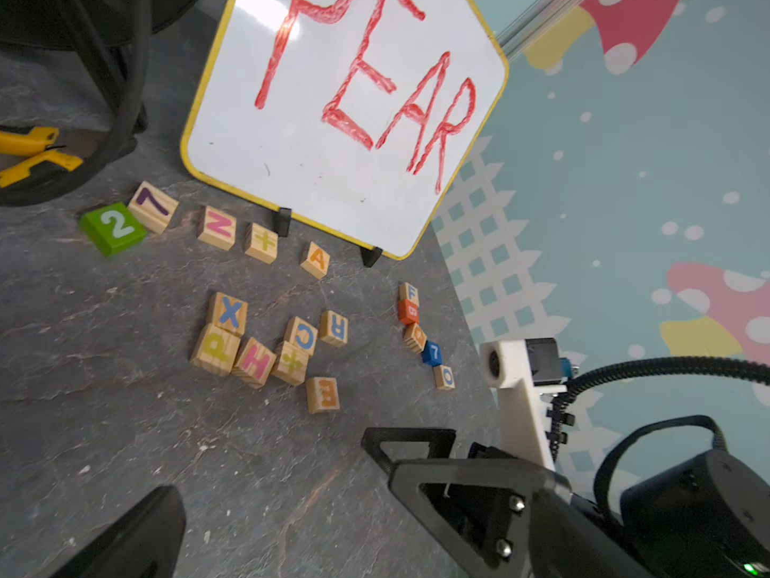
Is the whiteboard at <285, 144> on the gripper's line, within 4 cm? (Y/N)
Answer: N.
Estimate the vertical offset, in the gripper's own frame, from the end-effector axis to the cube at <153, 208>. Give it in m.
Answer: Up by 0.024 m.
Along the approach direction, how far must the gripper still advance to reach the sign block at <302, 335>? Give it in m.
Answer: About 0.242 m.
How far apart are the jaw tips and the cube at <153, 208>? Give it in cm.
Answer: About 28.2 cm.
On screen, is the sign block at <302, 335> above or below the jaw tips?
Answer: Above.
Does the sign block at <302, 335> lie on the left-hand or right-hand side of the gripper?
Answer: Left.
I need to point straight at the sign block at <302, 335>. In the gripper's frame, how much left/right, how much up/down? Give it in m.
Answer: Left by 0.049 m, down by 0.095 m.
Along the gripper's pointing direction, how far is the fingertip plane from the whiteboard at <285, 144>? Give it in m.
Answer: About 0.315 m.
